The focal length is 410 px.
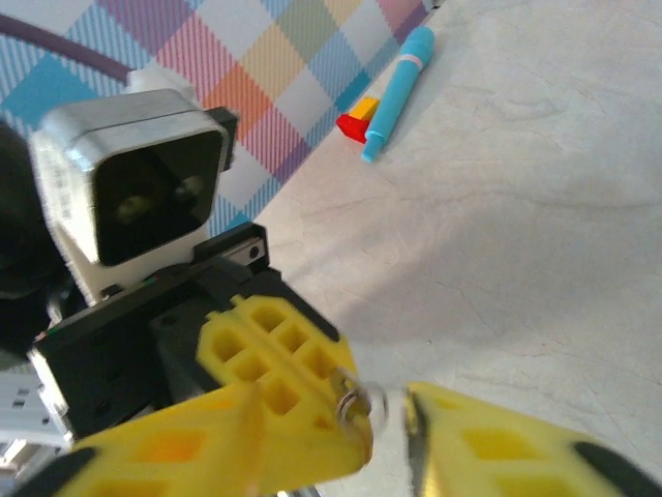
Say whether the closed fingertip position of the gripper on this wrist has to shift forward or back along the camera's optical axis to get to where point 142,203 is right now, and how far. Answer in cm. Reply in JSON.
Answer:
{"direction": "forward", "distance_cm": 2.6}

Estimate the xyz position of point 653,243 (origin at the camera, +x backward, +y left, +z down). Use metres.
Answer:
(-0.328, -0.267, -0.005)

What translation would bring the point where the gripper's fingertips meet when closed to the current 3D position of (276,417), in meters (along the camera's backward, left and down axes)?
(-0.024, 0.016, 0.013)

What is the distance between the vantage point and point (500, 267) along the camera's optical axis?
39.1 cm

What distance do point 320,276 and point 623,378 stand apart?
1.061ft

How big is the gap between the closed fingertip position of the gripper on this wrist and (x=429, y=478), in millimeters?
27

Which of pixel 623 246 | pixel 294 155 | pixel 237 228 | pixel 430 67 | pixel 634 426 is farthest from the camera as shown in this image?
pixel 294 155

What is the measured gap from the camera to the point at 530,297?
361 millimetres

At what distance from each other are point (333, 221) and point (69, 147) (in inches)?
18.26

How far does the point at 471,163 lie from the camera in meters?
0.477

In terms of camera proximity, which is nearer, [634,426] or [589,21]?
[634,426]

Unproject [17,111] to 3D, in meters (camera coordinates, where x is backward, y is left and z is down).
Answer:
(-0.496, 0.381, -0.171)

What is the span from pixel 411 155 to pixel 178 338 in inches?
18.37

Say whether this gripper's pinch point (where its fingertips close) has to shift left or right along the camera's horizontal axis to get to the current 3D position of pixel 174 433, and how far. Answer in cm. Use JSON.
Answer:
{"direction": "left", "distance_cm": 2.8}

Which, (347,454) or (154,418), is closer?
(154,418)

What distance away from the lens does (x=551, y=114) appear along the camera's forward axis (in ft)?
1.472

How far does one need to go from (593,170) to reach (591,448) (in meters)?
0.407

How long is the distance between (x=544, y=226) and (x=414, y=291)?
141mm

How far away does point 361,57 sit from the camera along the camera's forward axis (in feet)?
2.436

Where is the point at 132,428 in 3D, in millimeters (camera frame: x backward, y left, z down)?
(-70, 33, 31)

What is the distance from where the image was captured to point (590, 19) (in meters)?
0.488

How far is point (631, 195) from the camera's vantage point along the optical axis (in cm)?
35.7

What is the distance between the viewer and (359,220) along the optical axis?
1.747 feet

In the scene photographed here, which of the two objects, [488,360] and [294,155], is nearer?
[488,360]

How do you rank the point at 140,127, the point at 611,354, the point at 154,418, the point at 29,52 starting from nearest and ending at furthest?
the point at 154,418, the point at 140,127, the point at 611,354, the point at 29,52

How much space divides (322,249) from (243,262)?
360 millimetres

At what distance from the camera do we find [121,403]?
140 mm
